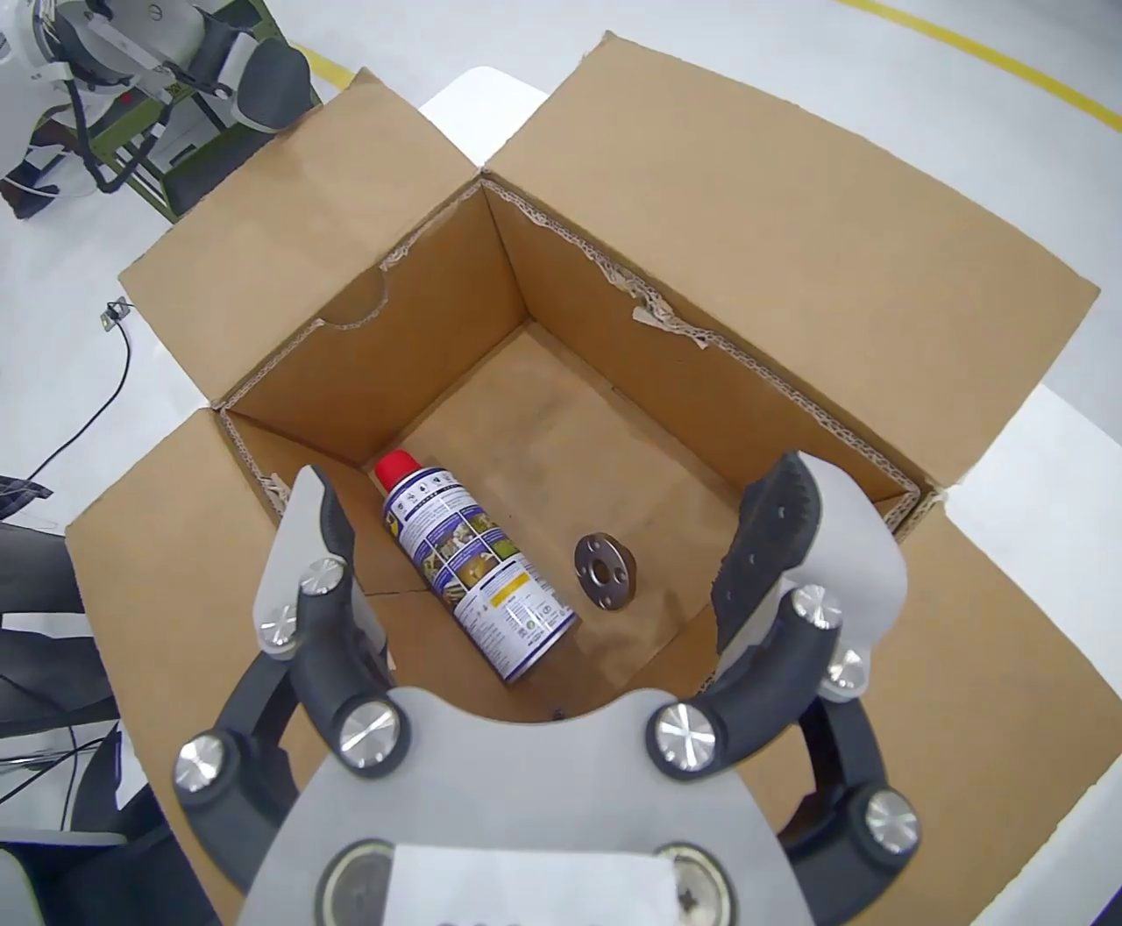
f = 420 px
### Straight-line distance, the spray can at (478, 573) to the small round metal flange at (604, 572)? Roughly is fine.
4 inches.

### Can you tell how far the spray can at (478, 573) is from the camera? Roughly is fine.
11 inches.

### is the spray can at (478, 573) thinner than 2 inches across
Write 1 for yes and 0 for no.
0

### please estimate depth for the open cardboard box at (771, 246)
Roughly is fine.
8 inches.

